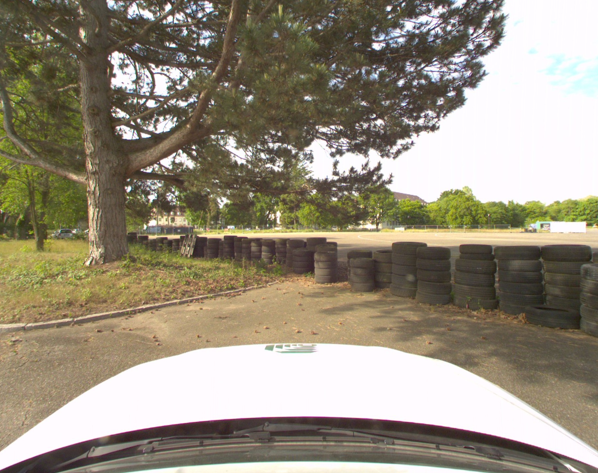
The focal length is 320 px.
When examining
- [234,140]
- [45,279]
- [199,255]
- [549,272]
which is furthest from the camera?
[199,255]

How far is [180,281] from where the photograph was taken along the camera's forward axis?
24.0 ft

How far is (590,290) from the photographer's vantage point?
446 centimetres

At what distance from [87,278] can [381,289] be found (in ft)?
22.5

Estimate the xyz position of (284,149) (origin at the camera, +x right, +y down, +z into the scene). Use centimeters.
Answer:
(-23, -128, 469)

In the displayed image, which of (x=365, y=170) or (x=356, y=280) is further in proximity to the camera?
(x=365, y=170)

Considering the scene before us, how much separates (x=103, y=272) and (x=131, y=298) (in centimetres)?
229

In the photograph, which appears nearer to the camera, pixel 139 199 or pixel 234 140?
pixel 234 140

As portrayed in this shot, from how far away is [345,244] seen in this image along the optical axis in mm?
25592

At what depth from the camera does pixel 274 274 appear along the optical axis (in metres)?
9.46

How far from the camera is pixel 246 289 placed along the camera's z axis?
24.9 ft

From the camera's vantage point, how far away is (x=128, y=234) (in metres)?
8.89

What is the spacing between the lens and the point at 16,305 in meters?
5.37

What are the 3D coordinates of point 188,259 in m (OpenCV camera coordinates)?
(-4.67, 0.93, 13.18)

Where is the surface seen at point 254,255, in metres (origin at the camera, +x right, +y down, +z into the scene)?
(-1.83, 0.74, 12.99)

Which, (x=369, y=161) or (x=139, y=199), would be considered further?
(x=139, y=199)

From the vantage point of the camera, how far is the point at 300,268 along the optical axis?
33.4 feet

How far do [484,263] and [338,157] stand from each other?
26.6ft

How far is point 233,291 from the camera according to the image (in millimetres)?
7398

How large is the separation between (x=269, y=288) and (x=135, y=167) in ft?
17.0

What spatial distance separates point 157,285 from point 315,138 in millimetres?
4699

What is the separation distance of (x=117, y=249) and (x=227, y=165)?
13.0 ft

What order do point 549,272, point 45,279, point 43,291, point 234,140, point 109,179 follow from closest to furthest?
point 234,140 < point 549,272 < point 43,291 < point 45,279 < point 109,179
